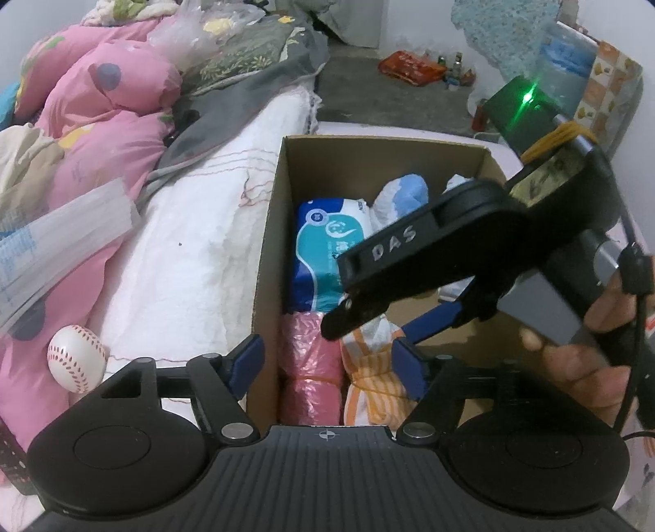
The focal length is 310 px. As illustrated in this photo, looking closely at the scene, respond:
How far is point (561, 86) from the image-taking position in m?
0.710

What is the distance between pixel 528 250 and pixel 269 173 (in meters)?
0.267

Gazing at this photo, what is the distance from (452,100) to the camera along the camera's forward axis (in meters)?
1.553

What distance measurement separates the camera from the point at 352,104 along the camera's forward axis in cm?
146.8

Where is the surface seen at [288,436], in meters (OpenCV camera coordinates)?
(-0.009, 0.037, 0.061)

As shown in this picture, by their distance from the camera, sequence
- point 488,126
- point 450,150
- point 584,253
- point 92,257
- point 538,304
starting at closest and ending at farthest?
point 584,253
point 538,304
point 92,257
point 450,150
point 488,126

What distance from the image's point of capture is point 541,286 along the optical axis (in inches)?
4.44

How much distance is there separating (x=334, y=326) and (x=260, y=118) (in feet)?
1.052

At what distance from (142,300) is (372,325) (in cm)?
19.0

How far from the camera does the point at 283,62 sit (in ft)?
1.543

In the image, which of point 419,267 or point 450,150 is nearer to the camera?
point 419,267

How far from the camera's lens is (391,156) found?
281 millimetres

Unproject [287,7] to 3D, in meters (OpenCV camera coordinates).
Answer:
(-0.364, -2.302, 1.942)

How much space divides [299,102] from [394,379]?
0.421m

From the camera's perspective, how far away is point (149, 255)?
255 millimetres

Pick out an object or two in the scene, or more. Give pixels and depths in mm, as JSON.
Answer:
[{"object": "pink quilt", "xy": [98, 123], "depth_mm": 339}, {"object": "baseball", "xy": [77, 358], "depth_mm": 167}, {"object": "white bed", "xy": [193, 254], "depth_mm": 234}, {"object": "cardboard box", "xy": [270, 230], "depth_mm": 209}, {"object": "orange bag", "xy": [412, 68], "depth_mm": 1634}]

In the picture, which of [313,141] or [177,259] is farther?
[313,141]

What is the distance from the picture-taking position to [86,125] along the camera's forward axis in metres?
0.339
